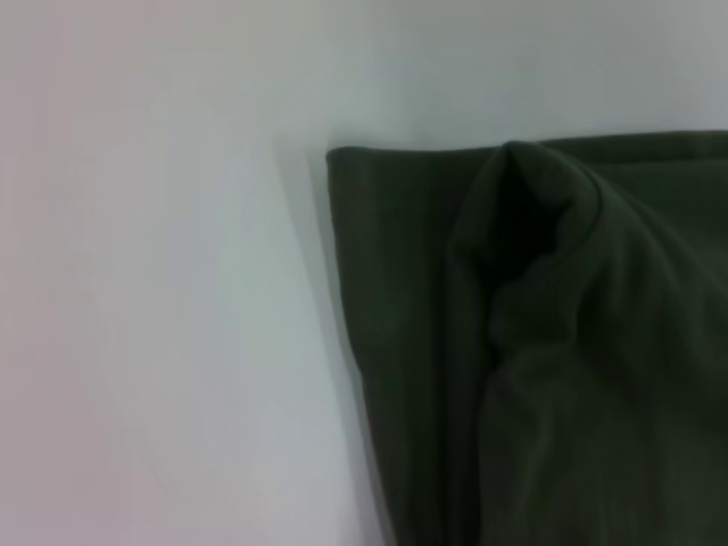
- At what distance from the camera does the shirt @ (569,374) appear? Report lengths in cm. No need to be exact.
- Its depth is about 20 cm.
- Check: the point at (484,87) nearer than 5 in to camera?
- No.
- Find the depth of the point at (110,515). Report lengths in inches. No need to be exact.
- About 7 in.
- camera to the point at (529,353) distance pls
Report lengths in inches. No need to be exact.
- About 7 in.
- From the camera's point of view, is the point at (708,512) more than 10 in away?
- No.
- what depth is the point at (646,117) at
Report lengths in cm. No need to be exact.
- Depth: 25 cm.
